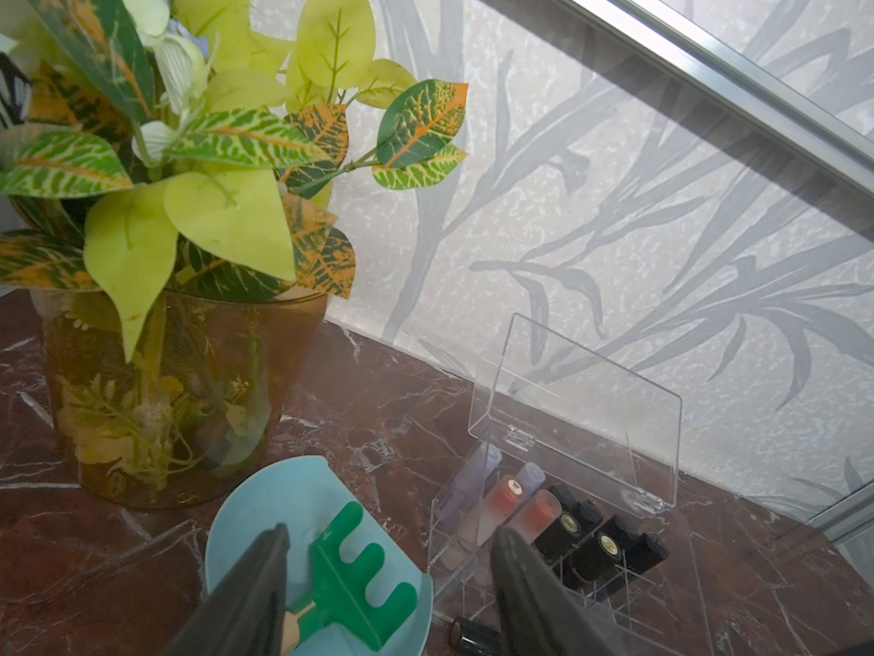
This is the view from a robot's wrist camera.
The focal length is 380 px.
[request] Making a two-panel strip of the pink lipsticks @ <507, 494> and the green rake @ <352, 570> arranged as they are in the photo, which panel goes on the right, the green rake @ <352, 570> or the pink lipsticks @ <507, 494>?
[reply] the pink lipsticks
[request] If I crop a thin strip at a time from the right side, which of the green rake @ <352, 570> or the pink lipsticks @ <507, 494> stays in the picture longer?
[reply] the green rake
